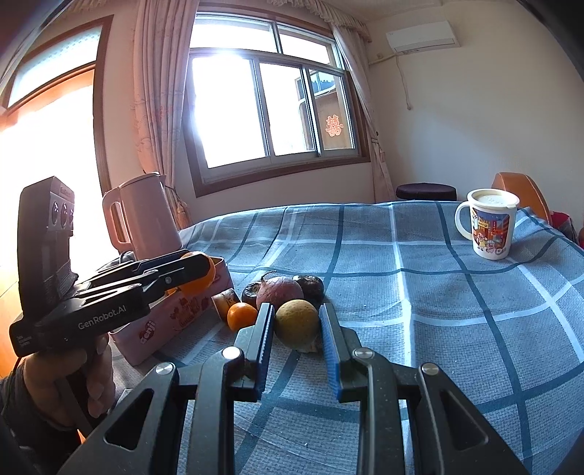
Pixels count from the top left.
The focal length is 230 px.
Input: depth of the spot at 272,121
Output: around 1.508 m
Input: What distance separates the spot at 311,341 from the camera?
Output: around 0.112 m
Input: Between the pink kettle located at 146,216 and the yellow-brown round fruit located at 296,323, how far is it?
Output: around 0.516 m
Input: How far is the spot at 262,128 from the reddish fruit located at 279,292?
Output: around 1.557 m
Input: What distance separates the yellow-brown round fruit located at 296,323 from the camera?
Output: around 0.109 m
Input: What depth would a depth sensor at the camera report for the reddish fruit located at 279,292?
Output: around 0.219 m
